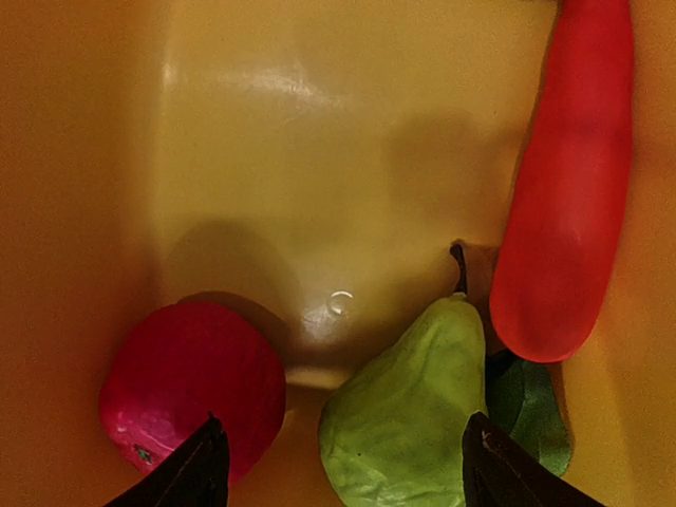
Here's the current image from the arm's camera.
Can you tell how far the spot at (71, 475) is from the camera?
8.8 cm
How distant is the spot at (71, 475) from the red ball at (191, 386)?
6.4 cm
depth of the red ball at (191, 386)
10.8 cm
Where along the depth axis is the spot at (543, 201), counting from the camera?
10.3 cm
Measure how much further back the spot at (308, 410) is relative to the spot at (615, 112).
7.6 cm
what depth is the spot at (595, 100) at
9.1 cm
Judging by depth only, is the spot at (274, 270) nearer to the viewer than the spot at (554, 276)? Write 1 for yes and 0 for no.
0
